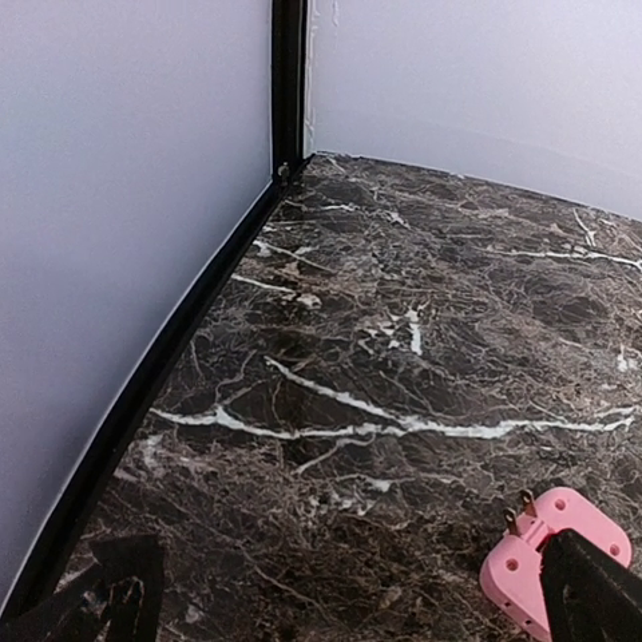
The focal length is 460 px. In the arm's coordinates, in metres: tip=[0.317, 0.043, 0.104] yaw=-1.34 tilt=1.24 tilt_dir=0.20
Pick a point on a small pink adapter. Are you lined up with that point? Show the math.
Small pink adapter: at (511, 567)
Spot straight below the gripper: (336, 630)
Gap right in the image ~ 0.074 m
Gap up in the image ~ 0.022 m
Image right, in the arm's axes = (cos(yaw), sin(yaw)) = (cos(-1.34), sin(-1.34)) = (0.229, -0.973)
Image up, in the arm's axes = (-sin(yaw), cos(yaw)) = (0.973, 0.229)
Move = gap right * image right + gap up * image up = 0.074 * (0.229, -0.973) + 0.022 * (0.973, 0.229) = (0.038, -0.067) m
Goal = tip + move = (0.317, 0.043) + (0.038, -0.067) = (0.355, -0.024) m
Length of the move = sqrt(0.038**2 + (-0.067)**2) = 0.077 m
Lined up (within 0.02 m)? 0.077 >= 0.02, so no
